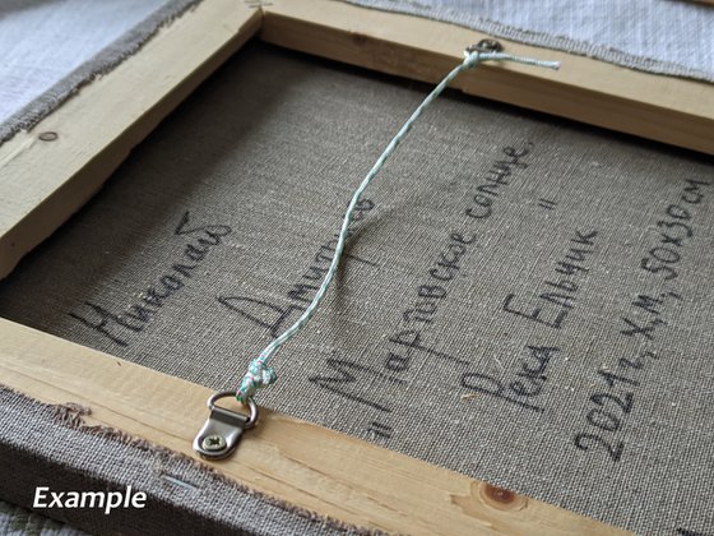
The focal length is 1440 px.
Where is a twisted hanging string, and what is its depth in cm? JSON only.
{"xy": [259, 364], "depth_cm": 59.7}
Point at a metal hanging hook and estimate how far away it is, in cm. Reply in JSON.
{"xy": [223, 428], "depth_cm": 57.3}
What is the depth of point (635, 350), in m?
0.649
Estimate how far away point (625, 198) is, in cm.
74.2
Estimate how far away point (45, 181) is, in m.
0.688
